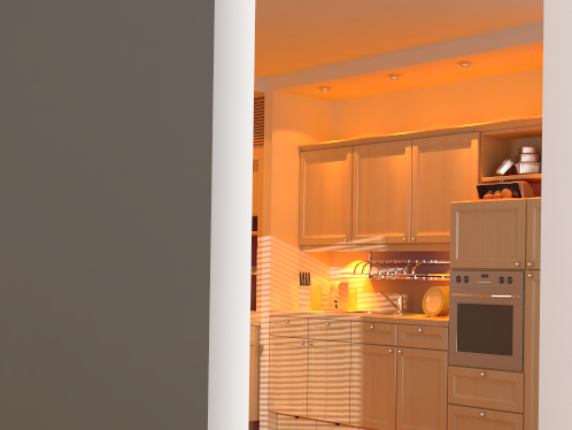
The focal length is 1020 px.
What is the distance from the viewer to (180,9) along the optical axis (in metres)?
2.18

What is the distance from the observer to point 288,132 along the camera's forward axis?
783 centimetres

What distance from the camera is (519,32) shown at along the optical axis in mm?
5933

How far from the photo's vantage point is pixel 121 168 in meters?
2.34

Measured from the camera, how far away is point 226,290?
2079 mm

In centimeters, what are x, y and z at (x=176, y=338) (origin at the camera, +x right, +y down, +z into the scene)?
(-23, 26, 214)

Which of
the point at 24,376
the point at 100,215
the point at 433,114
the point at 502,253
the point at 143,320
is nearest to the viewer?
the point at 143,320

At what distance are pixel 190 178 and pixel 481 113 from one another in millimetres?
5058

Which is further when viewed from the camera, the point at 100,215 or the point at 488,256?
the point at 488,256

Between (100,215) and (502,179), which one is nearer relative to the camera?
(100,215)

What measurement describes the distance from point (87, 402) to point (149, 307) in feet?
1.14

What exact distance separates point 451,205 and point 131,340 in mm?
4242

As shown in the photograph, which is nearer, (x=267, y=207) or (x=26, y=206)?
(x=26, y=206)

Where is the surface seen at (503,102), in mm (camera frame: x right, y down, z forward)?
(1458, -754, 6761)

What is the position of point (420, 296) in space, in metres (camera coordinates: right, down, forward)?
(0.97, 0.58, 7.26)

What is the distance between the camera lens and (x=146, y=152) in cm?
226

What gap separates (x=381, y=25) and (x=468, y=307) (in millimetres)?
1765

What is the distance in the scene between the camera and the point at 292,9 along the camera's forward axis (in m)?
5.74

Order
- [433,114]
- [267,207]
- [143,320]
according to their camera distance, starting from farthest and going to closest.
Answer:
[267,207], [433,114], [143,320]

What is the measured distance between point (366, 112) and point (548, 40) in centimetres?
481

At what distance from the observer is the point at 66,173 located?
254 cm

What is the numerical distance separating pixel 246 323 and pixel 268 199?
564 cm

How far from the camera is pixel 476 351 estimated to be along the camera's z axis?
608 cm
